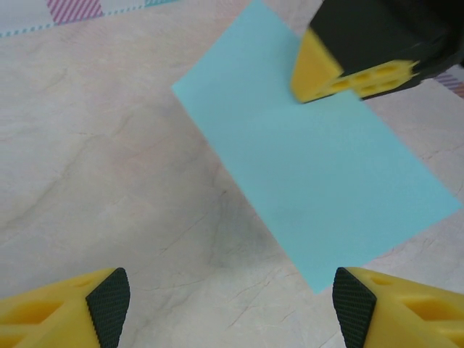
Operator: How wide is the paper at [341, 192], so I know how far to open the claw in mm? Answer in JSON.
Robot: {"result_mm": 92}
